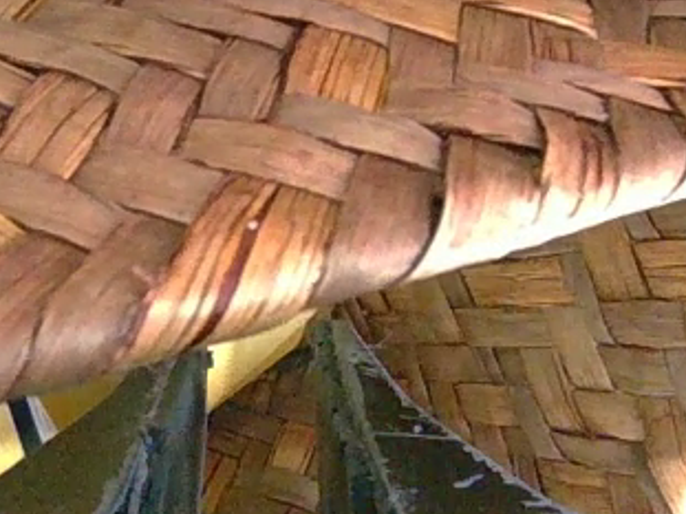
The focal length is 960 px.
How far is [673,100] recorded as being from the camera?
3.15 inches

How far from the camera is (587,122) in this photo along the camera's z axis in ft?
0.25

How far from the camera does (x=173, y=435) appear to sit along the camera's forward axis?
0.11 metres

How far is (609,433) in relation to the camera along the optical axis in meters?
0.13

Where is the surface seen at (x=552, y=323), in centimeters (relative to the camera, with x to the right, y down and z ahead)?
(2.8, 0.9, 13.2)

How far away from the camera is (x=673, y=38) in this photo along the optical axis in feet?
0.30

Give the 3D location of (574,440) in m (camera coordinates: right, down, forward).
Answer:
(0.031, 0.025, 0.133)

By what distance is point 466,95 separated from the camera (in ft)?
0.25

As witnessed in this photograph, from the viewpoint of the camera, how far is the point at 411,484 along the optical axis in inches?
3.41

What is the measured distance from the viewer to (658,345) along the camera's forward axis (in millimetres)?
116

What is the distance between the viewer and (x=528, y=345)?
0.451ft
